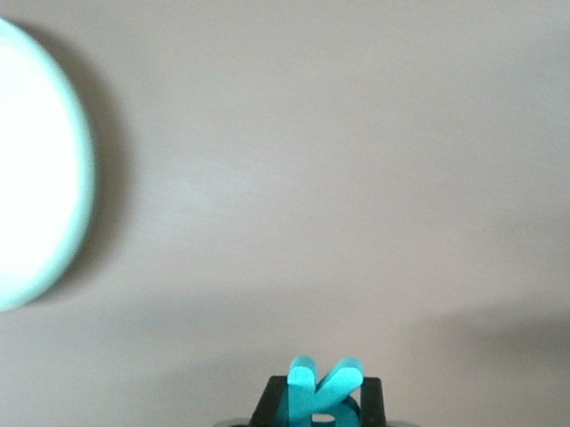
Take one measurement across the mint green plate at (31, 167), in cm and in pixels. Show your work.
Physical size ≈ 15.8 cm
Opposite edges: (40, 47), (40, 295)
Size in pixels = 295 - 47 = 248 px
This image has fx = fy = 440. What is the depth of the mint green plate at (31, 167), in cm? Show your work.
Distance from the camera = focal length · physical size / size in pixels = 440 · 15.8 / 248 = 28.0 cm
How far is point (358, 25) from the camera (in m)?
0.257
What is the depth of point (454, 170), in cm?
25.8
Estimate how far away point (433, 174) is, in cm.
26.0
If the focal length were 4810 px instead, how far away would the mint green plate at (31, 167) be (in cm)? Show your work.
Distance from the camera = focal length · physical size / size in pixels = 4810 · 15.8 / 248 = 306.4 cm
